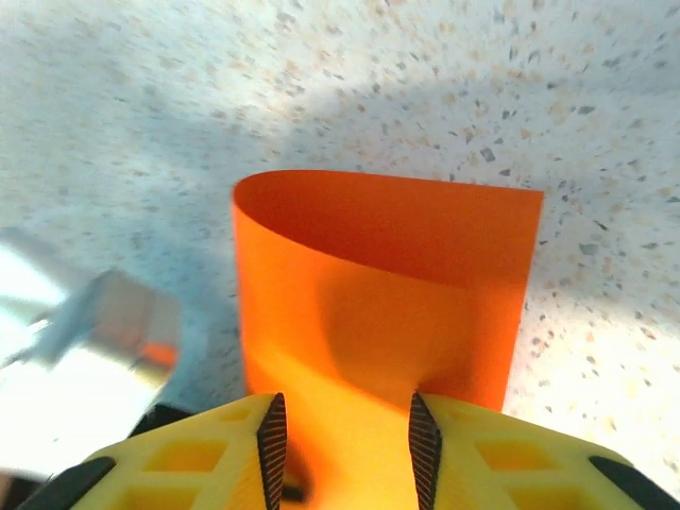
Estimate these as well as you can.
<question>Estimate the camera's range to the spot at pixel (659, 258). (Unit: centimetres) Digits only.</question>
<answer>11.2</answer>
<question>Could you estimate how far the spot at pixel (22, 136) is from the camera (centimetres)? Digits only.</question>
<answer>24.0</answer>
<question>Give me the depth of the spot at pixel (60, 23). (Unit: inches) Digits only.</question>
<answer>8.4</answer>
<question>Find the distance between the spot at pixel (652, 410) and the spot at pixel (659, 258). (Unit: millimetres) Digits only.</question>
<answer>43</answer>
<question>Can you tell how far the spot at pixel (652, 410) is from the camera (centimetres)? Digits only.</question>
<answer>11.6</answer>
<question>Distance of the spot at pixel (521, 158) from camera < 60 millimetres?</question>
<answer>no</answer>
